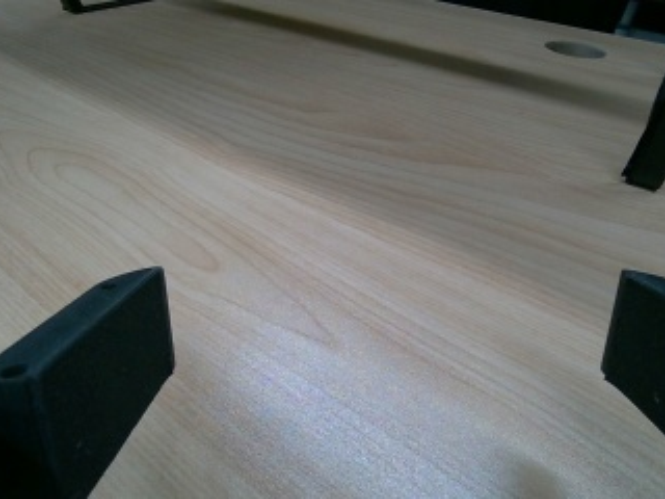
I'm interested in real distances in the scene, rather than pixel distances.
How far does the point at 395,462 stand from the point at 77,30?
0.536m

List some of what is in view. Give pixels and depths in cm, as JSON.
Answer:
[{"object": "big tabletop", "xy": [323, 227], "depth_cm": 23.1}]

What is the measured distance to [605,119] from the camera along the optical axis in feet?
1.152

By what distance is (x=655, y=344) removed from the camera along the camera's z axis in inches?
3.24

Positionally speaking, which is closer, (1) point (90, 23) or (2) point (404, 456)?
(2) point (404, 456)

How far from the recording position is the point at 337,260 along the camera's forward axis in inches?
8.32

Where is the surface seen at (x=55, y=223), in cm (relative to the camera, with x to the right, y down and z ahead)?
(-13.7, -1.3, 22.7)

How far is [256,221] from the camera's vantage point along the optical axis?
0.765 feet

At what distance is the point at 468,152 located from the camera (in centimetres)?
29.8

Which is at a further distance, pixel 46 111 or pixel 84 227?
pixel 46 111

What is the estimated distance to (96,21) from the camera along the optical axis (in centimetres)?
50.8

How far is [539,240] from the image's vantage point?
22.8 cm

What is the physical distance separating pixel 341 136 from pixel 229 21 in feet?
1.037

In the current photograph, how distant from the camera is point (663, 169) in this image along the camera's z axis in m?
0.259

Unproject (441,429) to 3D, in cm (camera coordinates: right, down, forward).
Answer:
(3.6, 5.9, 14.8)

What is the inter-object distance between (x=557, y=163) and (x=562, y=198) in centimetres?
4.6

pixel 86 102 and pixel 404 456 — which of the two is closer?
pixel 404 456

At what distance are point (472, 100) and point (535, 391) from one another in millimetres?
275
